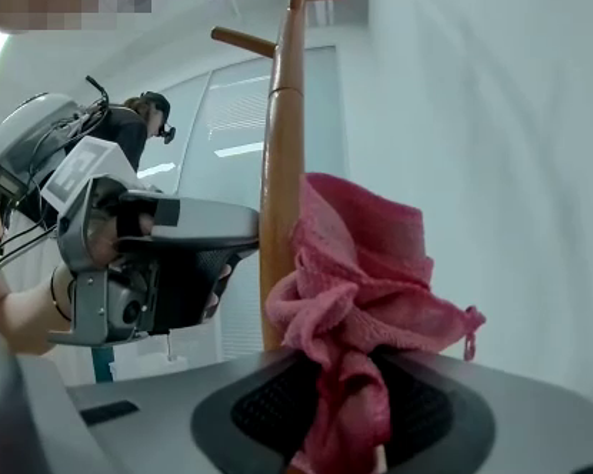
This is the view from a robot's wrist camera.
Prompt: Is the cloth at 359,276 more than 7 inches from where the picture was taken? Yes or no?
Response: no

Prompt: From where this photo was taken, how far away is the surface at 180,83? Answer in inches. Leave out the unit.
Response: 56.7

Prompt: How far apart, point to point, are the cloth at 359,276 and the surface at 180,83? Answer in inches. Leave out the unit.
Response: 80.2

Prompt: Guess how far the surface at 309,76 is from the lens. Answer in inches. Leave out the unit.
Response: 46.0

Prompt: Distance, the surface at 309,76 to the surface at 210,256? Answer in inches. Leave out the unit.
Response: 56.2

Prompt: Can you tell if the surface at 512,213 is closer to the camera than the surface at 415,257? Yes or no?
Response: no

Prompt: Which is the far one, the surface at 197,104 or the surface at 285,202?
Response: surface at 197,104

